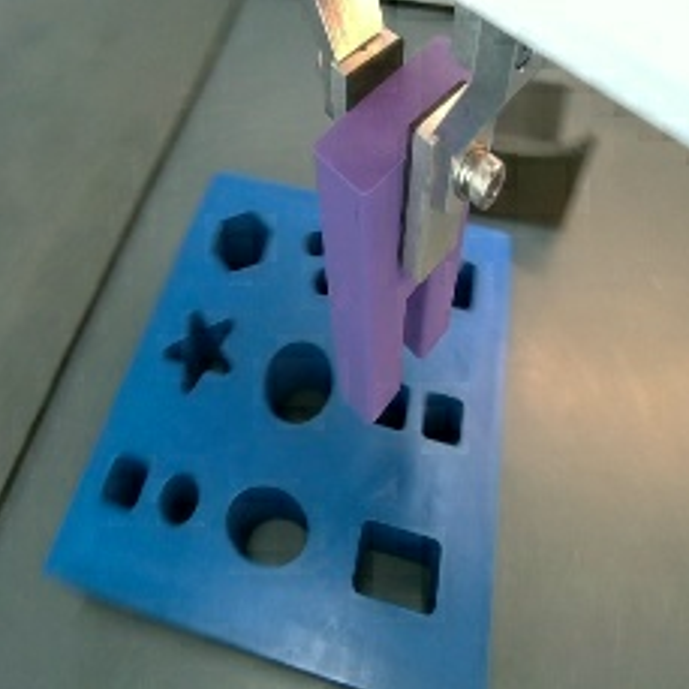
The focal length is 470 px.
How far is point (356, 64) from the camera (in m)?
0.14
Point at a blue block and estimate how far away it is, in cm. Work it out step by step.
Pixel: (230, 419)
Edges: (118, 394), (497, 475)
Apparent size = √((497 - 118)² + (475 - 394)²) = 388 px
Real size ≈ 22.9 cm
Depth = focal length × real size / apparent size = 470 × 22.9 / 388 = 27.7 cm
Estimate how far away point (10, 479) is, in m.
0.32
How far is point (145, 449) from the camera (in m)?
0.27
